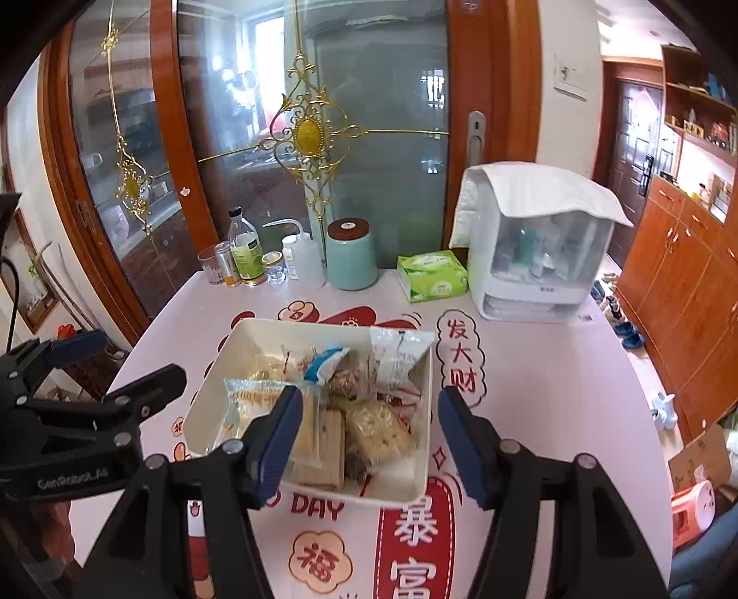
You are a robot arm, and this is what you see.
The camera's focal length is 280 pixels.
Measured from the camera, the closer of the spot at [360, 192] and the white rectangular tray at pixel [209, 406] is the white rectangular tray at pixel [209, 406].
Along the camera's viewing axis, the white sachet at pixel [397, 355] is 14.6 in out.
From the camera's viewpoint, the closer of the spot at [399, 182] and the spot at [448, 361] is the spot at [448, 361].
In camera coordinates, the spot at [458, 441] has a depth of 3.8 in.
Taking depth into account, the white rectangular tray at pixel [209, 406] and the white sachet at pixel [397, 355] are 11.2 in apart.
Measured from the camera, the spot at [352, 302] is 23.4 in away.
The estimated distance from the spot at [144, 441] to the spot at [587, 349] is 34.5 in.
